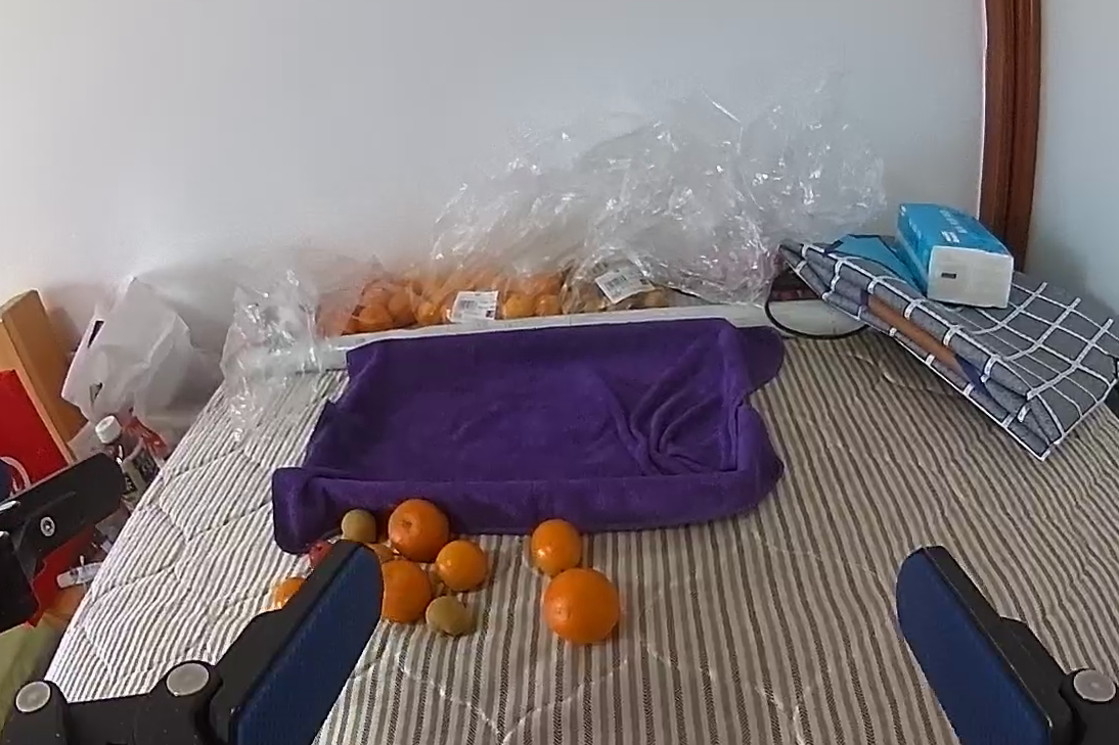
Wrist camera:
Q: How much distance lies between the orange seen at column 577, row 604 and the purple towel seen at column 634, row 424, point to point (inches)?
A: 7.1 inches
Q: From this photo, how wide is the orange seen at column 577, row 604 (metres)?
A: 0.042 metres
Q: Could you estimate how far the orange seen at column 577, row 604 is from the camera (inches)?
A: 12.8 inches
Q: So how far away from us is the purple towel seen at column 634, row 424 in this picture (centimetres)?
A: 48.0 centimetres
